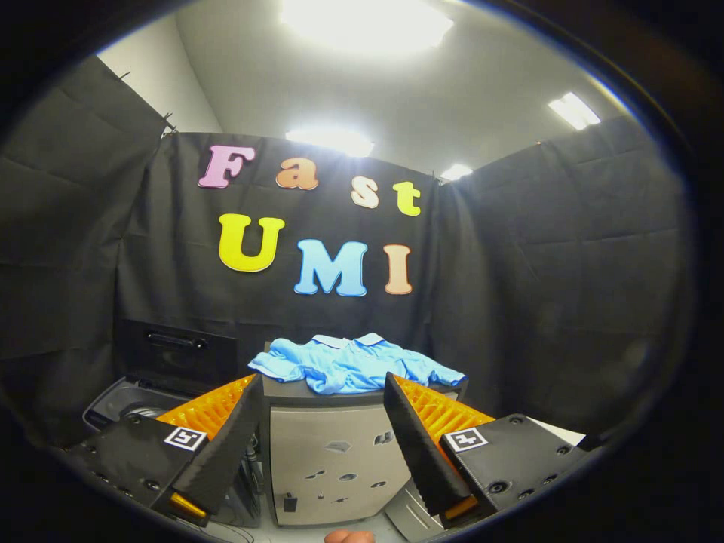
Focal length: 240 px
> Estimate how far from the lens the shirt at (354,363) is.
about 0.413 meters
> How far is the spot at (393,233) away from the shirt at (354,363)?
about 0.991 meters
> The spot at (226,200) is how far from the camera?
about 0.988 meters
